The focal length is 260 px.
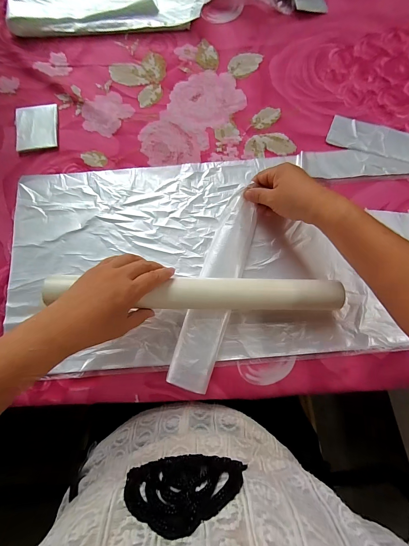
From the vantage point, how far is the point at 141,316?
300 millimetres

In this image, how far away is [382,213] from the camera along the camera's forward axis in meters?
0.375

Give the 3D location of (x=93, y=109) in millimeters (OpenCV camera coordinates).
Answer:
(-182, -268, 425)

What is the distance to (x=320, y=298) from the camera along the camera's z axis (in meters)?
0.327

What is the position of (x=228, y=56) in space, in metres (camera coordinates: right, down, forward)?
(0.042, -0.371, 0.444)

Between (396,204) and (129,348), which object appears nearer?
(129,348)

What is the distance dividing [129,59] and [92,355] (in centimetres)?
48.7

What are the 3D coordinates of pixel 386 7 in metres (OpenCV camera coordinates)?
(0.319, -0.465, 0.455)

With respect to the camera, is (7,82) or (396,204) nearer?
(396,204)

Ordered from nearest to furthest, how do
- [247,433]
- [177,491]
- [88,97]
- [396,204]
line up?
[177,491] < [247,433] < [396,204] < [88,97]

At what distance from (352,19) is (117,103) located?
0.437m

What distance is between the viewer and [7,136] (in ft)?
1.339

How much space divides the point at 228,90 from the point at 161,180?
194mm

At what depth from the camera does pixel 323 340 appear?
34.2 centimetres

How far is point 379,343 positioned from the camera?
1.113 ft

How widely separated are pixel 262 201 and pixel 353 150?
0.630ft

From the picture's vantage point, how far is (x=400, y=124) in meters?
0.407

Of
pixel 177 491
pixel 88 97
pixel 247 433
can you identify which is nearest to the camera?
pixel 177 491

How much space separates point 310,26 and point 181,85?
0.830ft

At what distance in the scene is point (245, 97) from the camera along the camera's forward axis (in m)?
0.425

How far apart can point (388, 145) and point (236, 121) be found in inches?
9.33

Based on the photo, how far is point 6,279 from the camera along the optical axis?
1.206 ft
